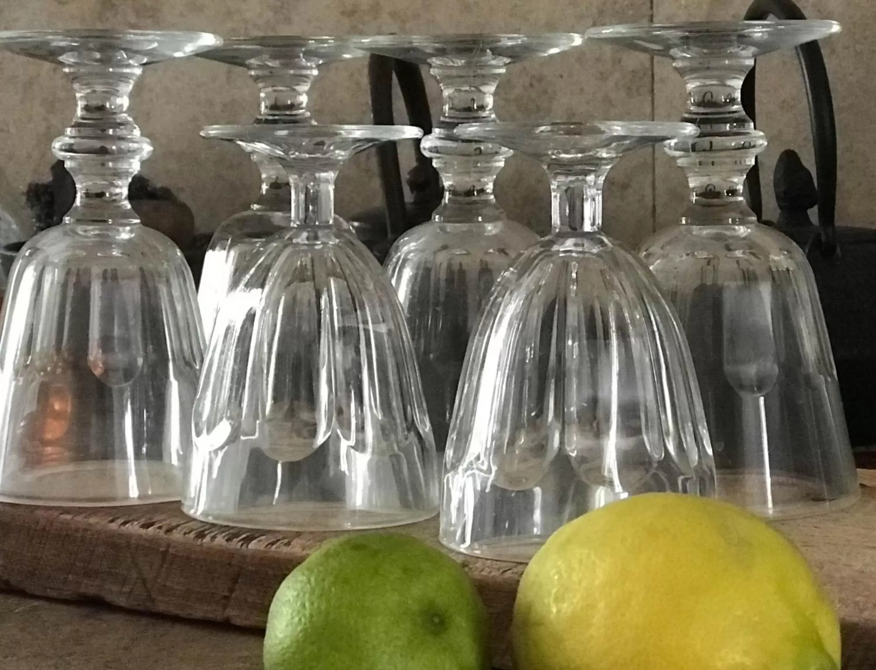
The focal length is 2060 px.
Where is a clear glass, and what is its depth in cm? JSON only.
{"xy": [745, 287], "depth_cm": 64.4}
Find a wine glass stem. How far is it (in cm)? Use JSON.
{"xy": [102, 145], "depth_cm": 64.8}
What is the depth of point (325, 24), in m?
0.963
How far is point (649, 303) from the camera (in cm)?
60.8
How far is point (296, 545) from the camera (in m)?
0.608
